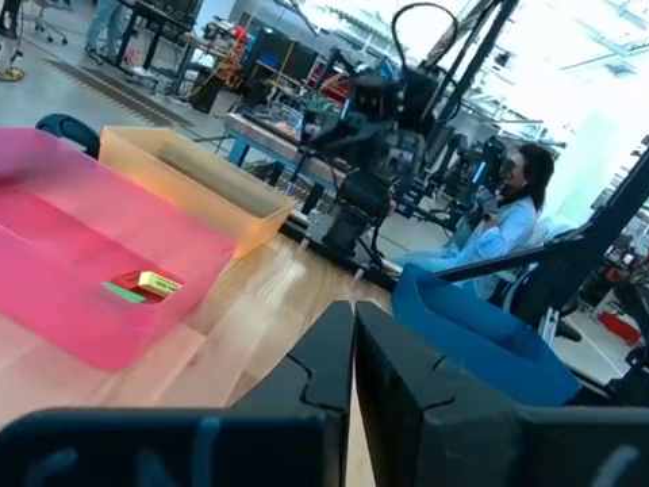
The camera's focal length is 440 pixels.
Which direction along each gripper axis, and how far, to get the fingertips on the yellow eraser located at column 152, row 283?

6.8 inches to the left, 4.8 inches down, 11.4 inches forward

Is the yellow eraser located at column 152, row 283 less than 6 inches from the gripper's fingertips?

No

